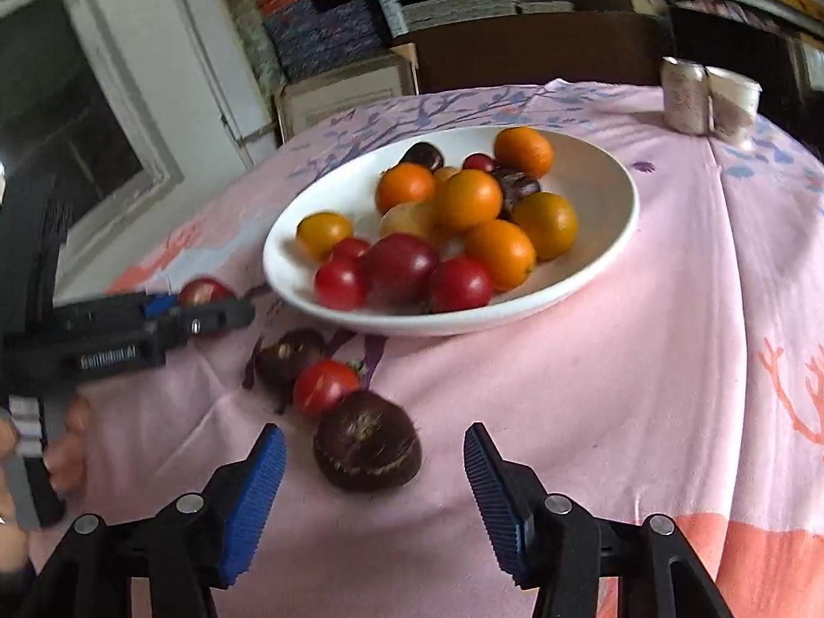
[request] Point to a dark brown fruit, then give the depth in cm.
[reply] [367, 448], 13.9 cm
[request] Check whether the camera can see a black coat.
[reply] no
